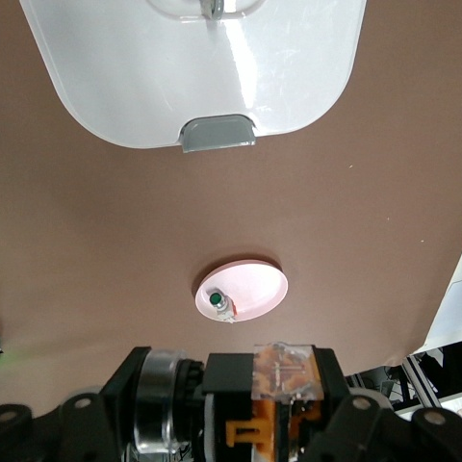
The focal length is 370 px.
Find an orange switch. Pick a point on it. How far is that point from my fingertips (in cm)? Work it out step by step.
Where the fingertips would meet: pixel (232, 376), depth ≈ 16.4 cm
Orange switch: pixel (261, 430), depth ≈ 11.6 cm
Forward = object depth − fingertip depth = 11.6 − 16.4 = -4.8 cm
Right of the fingertips ≈ 1.2 cm
Down from the fingertips ≈ -0.1 cm
Total distance = √(forward² + right² + down²) = √((-4.8)² + 1.2² + (-0.1)²) = 4.9 cm
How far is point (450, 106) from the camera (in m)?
0.546
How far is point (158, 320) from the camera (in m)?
0.763
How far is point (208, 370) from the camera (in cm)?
12.6
